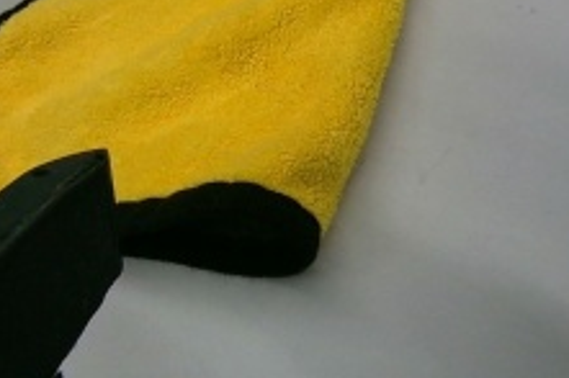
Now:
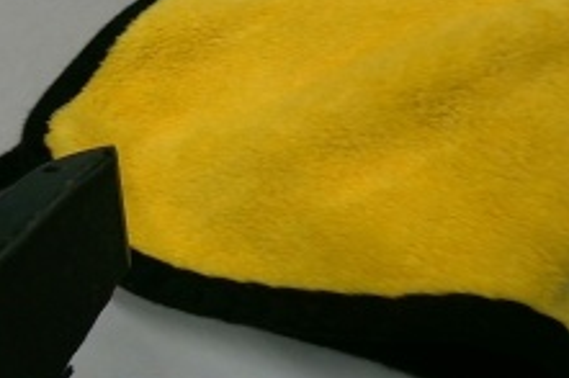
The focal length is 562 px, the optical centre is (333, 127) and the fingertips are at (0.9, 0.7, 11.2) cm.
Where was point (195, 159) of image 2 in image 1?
[41, 120]
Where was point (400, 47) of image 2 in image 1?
[215, 15]
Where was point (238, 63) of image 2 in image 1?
[91, 46]
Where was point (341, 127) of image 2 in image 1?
[154, 80]
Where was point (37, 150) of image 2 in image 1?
out of view
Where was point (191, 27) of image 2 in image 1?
[53, 21]
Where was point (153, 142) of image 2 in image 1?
[15, 114]
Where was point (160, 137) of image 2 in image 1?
[22, 110]
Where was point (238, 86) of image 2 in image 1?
[89, 63]
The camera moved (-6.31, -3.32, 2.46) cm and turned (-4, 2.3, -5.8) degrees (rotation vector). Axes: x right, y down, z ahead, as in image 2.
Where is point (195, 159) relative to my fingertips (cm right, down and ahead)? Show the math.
Match in image 1: (41, 120)
Lens distortion: small
Corrected for the turn = (41, 120) rotated by (4, -2.3, 5.8) degrees = (14, 49)
Parallax in x = 14 - 195 = -181 px
Pixels from centre = 14 - 333 = -319 px
Depth = (focal length × move right - pixels from centre × move ahead) / parallax = (562 × (-6.31) - (-319) × 2.46) / (-181) = (-3546.22 - (-784.74)) / (-181) = -2761.48 / (-181) = 15.3 cm
Right of the camera = (x - centre x) × depth / focal length = (195 - 333) × 15.3 / 562 = -3.8 cm
Down from the camera = (y - centre y) × depth / focal length = (159 - 127) × 15.3 / 562 = 0.9 cm
Offset = (right, down, depth) - fingertips = (-3.8, 0.9, 15.3) - (0.9, 0.7, 11.2) = (-4.7, 0.2, 4.1) cm
If I closed now, would that point be between the fingertips? no
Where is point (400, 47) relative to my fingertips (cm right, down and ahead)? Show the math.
Match in image 1: (215, 15)
Lens distortion: small
Corrected for the turn = (215, 15) rotated by (4, -2.3, 5.8) degrees = (203, -40)
Parallax in x = 203 - 400 = -197 px
Pixels from centre = 203 - 333 = -130 px
Depth = (focal length × move right - pixels from centre × move ahead) / parallax = (562 × (-6.31) - (-130) × 2.46) / (-197) = (-3546.22 - (-319.8)) / (-197) = -3226.42 / (-197) = 16.4 cm
Right of the camera = (x - centre x) × depth / focal length = (400 - 333) × 16.4 / 562 = 2.0 cm
Down from the camera = (y - centre y) × depth / focal length = (47 - 127) × 16.4 / 562 = -2.3 cm
Offset = (right, down, depth) - fingertips = (2.0, -2.3, 16.4) - (0.9, 0.7, 11.2) = (1.1, -3.0, 5.2) cm
If I closed now, would that point be between the fingertips? no
